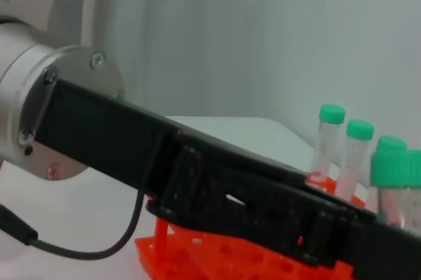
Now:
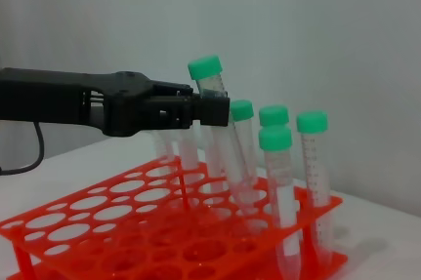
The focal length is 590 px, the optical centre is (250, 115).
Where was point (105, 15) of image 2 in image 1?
out of view
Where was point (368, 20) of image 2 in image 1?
out of view
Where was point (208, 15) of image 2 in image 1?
[402, 37]
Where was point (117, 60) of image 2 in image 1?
[280, 42]
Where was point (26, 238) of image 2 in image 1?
hidden
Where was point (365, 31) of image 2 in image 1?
out of view
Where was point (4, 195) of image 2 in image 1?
hidden
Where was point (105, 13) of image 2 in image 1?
out of view
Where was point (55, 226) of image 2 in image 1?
hidden
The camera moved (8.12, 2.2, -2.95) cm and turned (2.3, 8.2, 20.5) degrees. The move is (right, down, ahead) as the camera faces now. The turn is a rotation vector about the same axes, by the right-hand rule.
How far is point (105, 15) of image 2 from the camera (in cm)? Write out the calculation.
In image 1: out of view, so can't triangulate
Depth ≈ 80.0 cm
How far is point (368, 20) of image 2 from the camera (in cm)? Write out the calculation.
In image 1: out of view, so can't triangulate
Depth ≈ 49.7 cm
